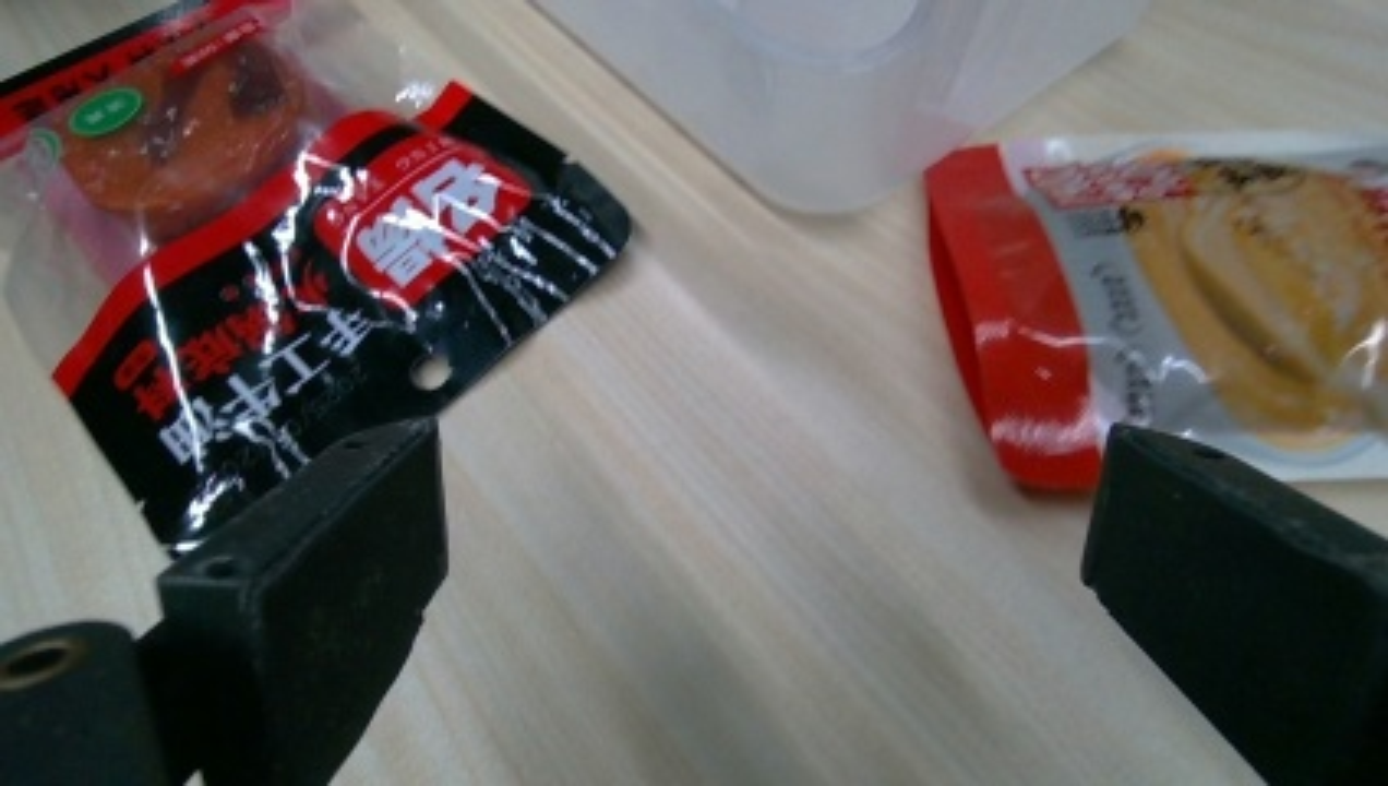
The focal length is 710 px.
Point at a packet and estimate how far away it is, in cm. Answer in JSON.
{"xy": [309, 234], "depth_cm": 15.8}
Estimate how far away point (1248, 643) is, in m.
0.07
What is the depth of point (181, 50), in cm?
18.1
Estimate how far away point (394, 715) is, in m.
0.12
